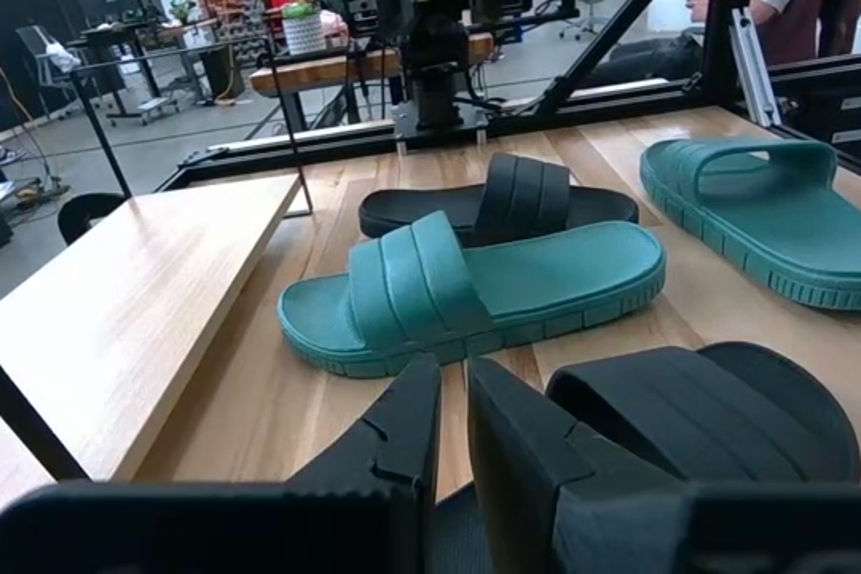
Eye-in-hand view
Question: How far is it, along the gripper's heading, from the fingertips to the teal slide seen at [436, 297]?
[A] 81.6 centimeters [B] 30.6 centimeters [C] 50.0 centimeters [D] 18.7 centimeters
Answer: D

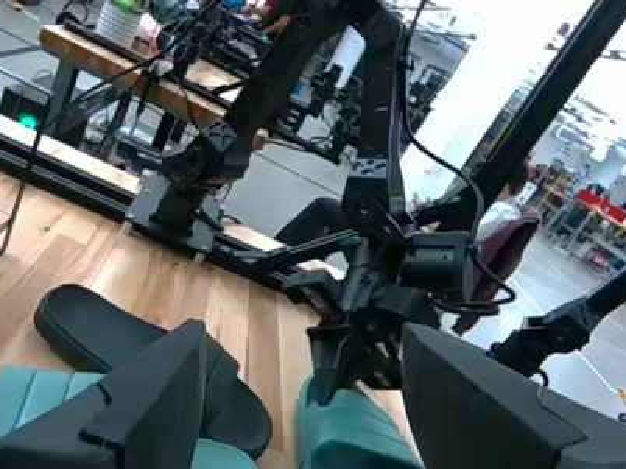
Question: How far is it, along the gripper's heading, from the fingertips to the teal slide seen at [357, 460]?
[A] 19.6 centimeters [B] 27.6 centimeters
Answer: B

